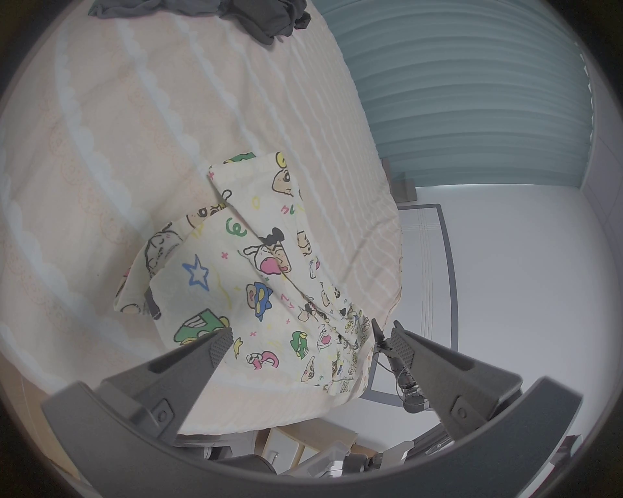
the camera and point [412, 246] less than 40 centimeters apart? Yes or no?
No

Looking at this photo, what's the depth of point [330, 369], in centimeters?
31.7 centimeters

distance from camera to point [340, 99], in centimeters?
48.8 centimeters

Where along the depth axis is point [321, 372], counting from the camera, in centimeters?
29.0 centimeters

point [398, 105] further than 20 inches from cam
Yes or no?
Yes

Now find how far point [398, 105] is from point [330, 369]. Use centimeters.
164.7 centimeters

